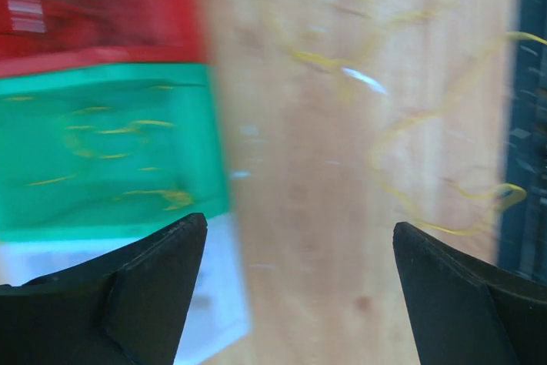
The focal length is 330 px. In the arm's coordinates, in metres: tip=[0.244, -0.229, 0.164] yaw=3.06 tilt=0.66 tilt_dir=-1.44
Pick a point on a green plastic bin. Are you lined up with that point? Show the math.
Green plastic bin: pixel (95, 145)
Spot straight below the gripper: (328, 167)
Offset right in the picture ≈ -0.220 m
Offset up in the picture ≈ 0.013 m
Picture right, in the arm's axes = (cos(yaw), sin(yaw)) = (cos(3.06), sin(3.06)) = (-0.997, 0.082)
Picture up, in the arm's axes = (-sin(yaw), cos(yaw)) = (-0.082, -0.997)
Move = offset right × picture right + offset up × picture up = -0.220 × (-0.997, 0.082) + 0.013 × (-0.082, -0.997) = (0.218, -0.031) m
New position = tip + move = (0.244, -0.229) + (0.218, -0.031) = (0.462, -0.260) m
Distance to move = √(0.218² + (-0.031)²) = 0.220 m
Lined up (within 0.02 m)? 0.220 ≥ 0.02, so no
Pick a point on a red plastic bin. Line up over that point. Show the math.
Red plastic bin: pixel (36, 34)
Spot straight below the gripper: (328, 167)
Offset right in the picture ≈ -0.253 m
Offset up in the picture ≈ 0.110 m
Picture right, in the arm's axes = (cos(yaw), sin(yaw)) = (cos(3.06), sin(3.06)) = (-0.997, 0.082)
Picture up, in the arm's axes = (-sin(yaw), cos(yaw)) = (-0.082, -0.997)
Move = offset right × picture right + offset up × picture up = -0.253 × (-0.997, 0.082) + 0.110 × (-0.082, -0.997) = (0.243, -0.130) m
New position = tip + move = (0.244, -0.229) + (0.243, -0.130) = (0.487, -0.359) m
Distance to move = √(0.243² + (-0.130)²) = 0.276 m
Lined up before moving (within 0.02 m)? 0.276 ≥ 0.02, so no
